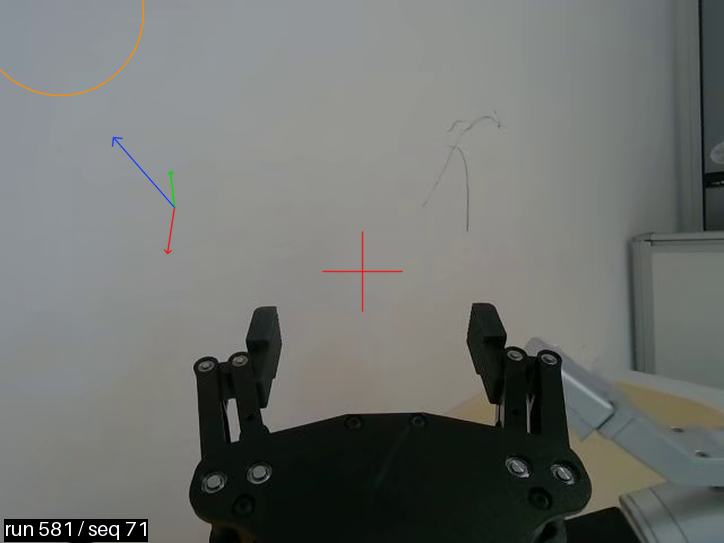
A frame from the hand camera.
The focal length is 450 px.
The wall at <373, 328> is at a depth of 492 mm.
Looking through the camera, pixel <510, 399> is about 143 mm away.
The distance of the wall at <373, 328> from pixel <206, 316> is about 189 mm.
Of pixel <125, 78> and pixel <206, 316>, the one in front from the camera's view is pixel <125, 78>.
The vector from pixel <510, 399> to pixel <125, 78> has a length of 334 mm.
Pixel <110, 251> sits 322 mm from the camera.
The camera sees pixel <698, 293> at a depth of 861 mm.
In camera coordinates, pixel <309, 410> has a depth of 444 mm.
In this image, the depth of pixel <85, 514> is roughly 322 mm.
